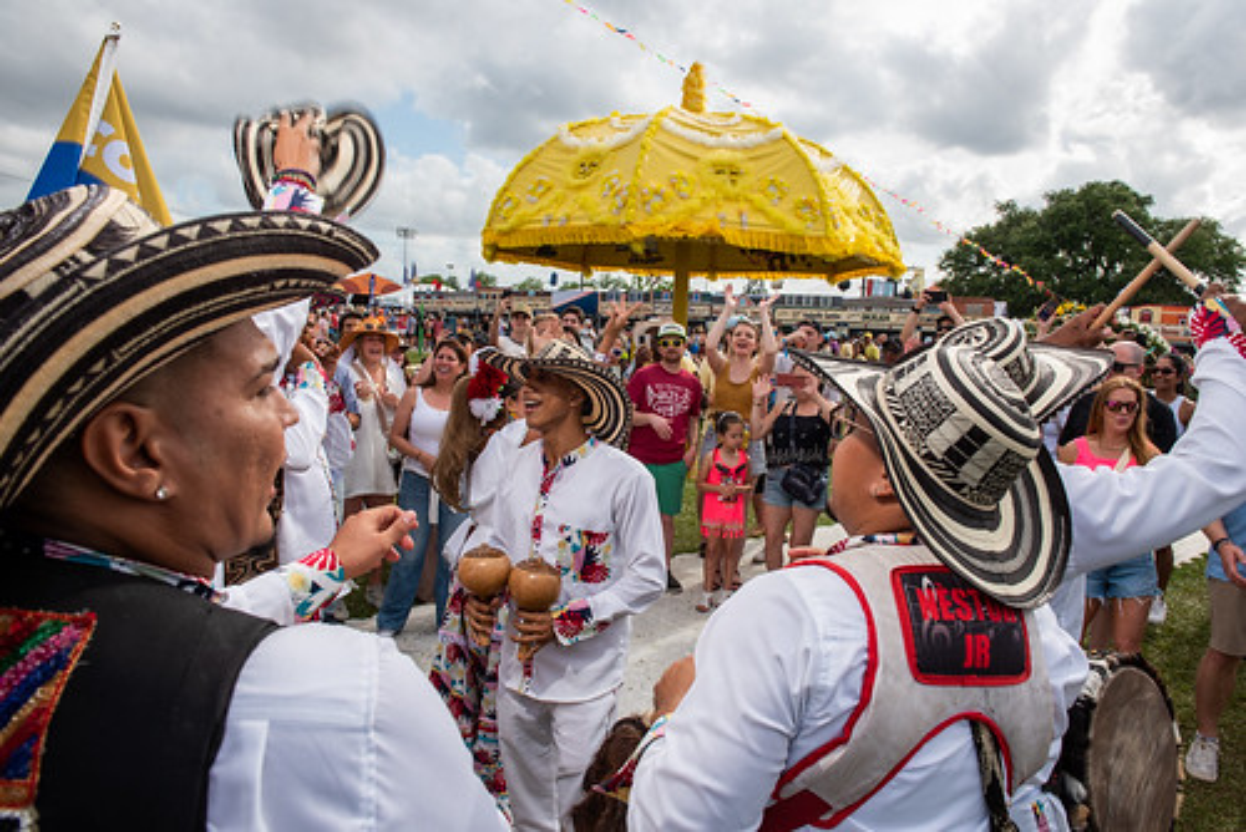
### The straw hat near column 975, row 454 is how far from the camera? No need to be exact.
93 centimeters

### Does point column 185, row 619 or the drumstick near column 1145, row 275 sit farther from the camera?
The drumstick near column 1145, row 275

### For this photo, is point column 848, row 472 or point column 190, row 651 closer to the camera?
Point column 190, row 651

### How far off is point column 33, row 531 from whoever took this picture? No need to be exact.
68 centimeters

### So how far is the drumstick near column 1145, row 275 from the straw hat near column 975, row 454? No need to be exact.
80 centimeters

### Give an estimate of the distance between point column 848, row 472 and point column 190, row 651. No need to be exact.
74 centimeters

